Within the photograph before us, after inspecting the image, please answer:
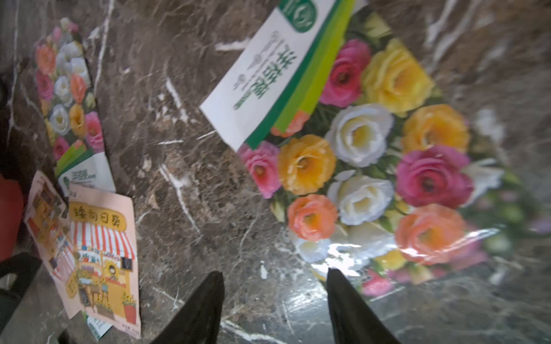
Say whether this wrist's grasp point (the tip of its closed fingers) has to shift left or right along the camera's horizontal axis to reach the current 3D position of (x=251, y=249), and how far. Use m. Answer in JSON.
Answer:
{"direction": "left", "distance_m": 0.019}

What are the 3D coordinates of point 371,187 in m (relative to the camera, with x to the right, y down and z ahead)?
(0.059, 0.009, 0.118)

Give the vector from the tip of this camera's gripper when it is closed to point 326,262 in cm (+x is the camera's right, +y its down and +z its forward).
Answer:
(3.6, 0.9, 4.0)

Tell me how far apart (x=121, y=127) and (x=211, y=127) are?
11.3 centimetres

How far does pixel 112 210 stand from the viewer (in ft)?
0.725

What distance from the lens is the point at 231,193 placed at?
157 millimetres

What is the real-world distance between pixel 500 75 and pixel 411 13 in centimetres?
5.0

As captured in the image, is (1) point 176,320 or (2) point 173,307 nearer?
(1) point 176,320

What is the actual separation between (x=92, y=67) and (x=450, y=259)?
0.336m

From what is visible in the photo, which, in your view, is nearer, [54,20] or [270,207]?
[270,207]

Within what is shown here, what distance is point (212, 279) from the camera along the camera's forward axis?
0.084 m

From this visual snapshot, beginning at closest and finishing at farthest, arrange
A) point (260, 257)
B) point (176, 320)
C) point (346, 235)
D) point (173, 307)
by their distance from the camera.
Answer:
point (176, 320), point (346, 235), point (260, 257), point (173, 307)

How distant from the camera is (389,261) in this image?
12.0 centimetres

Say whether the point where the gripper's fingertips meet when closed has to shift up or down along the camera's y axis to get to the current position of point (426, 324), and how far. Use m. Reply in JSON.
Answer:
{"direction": "down", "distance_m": 0.038}

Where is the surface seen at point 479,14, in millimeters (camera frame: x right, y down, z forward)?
(96, -68, 90)

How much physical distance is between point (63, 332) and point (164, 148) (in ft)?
1.379

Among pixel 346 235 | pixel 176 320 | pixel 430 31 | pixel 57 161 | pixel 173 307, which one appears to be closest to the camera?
pixel 176 320

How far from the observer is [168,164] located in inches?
7.04

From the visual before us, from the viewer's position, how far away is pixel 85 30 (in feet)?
0.640

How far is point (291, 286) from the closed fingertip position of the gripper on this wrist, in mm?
65

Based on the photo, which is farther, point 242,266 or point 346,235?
point 242,266

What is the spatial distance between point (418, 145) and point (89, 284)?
1.257 feet

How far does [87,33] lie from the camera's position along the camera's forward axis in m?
0.194

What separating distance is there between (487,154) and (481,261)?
54 mm

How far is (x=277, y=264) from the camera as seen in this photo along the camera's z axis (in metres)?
0.151

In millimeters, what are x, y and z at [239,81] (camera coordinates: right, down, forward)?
(-24, -59, 136)

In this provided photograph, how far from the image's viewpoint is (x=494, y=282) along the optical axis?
0.337ft
